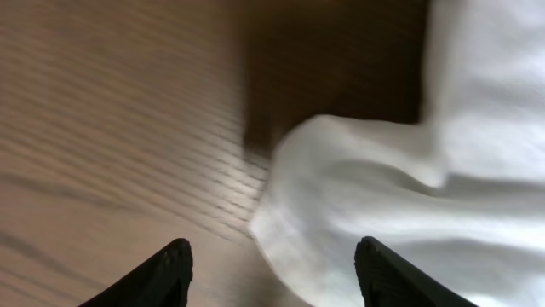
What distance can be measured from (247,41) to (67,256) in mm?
169

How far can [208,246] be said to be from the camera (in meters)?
0.159

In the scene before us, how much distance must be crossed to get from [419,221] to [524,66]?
84mm

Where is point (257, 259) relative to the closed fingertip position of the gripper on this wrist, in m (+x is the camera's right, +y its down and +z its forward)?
(-0.009, 0.027, 0.064)

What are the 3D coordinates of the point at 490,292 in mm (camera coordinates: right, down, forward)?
(119, 76, 151)

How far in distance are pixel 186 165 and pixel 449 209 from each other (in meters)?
0.137

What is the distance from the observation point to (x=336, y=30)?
4.76 inches

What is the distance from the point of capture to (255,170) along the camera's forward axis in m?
0.143

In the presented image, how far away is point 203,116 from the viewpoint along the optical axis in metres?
0.137

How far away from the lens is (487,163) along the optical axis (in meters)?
0.131

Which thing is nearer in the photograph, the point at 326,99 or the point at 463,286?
the point at 326,99

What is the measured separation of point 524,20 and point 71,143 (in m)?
0.221

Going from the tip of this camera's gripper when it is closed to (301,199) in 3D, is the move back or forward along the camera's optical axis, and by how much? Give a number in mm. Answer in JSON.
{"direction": "forward", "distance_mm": 50}

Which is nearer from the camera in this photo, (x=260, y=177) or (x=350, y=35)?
(x=350, y=35)

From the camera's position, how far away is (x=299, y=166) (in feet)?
0.460

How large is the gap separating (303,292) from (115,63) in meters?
0.160

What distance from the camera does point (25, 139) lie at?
0.488ft

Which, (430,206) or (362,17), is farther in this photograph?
(430,206)

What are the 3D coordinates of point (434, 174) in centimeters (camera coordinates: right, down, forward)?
(7.9, 1.0, 13.5)

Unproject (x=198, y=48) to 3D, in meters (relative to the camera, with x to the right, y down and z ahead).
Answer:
(-0.035, -0.049, 0.128)

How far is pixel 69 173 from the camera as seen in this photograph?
0.500 ft

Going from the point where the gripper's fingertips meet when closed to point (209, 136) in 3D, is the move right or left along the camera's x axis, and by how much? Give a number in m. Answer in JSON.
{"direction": "left", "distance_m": 0.032}

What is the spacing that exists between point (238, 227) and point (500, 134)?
5.40 inches

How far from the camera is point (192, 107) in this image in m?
0.136

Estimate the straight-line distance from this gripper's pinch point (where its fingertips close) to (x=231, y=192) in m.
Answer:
0.058
